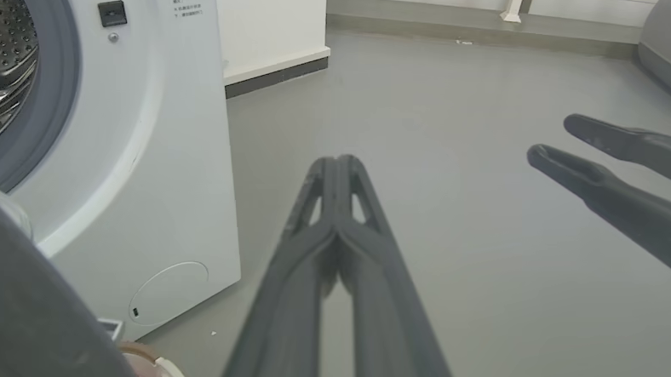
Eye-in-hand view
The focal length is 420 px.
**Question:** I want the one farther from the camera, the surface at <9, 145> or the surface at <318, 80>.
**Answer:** surface at <318, 80>

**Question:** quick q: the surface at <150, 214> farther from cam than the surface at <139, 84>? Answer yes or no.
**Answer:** Yes

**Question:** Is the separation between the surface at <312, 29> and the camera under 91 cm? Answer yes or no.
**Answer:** No

